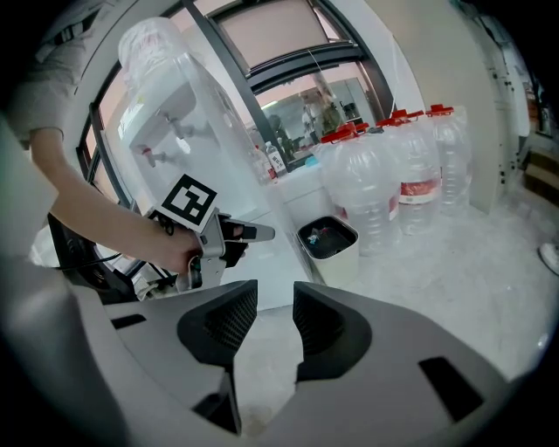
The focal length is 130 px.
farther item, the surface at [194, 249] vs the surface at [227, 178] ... the surface at [227, 178]
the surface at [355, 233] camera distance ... 0.40 m
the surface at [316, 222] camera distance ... 0.58 m
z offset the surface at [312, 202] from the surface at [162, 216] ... 0.52 m
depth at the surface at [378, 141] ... 0.33 m
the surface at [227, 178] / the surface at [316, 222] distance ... 0.43 m
